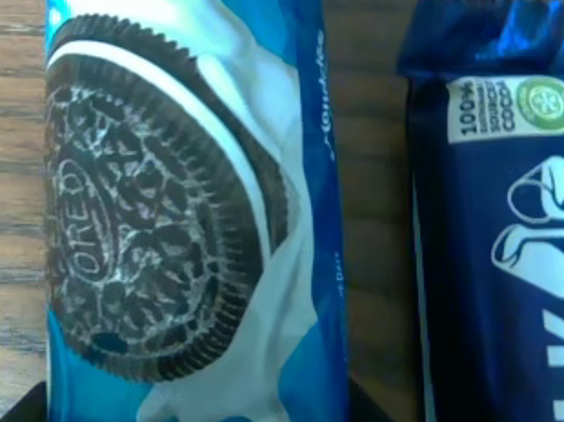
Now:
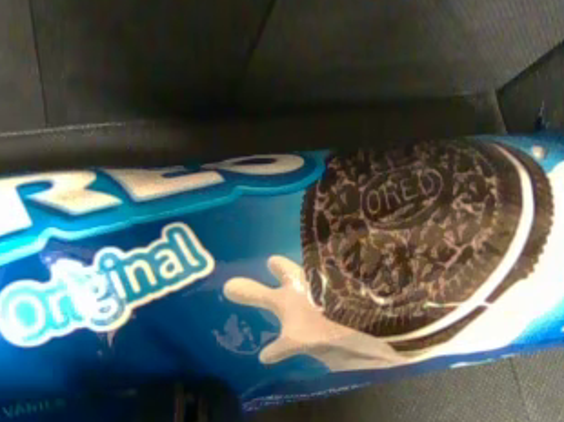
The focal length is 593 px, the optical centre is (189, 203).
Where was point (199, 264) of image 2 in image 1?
out of view
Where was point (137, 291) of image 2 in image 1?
out of view
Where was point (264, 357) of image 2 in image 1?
moved
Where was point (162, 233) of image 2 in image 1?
out of view
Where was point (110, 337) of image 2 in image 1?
out of view
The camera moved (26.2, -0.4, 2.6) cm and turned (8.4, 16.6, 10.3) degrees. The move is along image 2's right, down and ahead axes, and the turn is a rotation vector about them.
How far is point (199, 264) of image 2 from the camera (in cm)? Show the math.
In image 1: out of view, so can't triangulate
Depth ≈ 8.4 cm
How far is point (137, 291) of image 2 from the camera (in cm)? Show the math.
In image 1: out of view, so can't triangulate
Depth ≈ 8.2 cm
